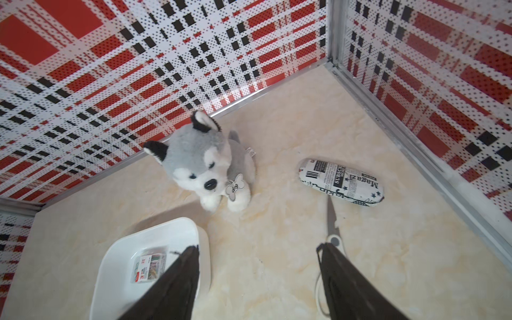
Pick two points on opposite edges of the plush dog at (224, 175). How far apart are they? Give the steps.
True size ~ 20.7 cm
Opposite edges: (178, 129), (249, 201)
Size in pixels = sqrt((249 - 178)**2 + (201 - 129)**2) = 101 px
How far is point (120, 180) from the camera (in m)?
0.598
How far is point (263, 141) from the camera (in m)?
0.501
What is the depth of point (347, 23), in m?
0.508
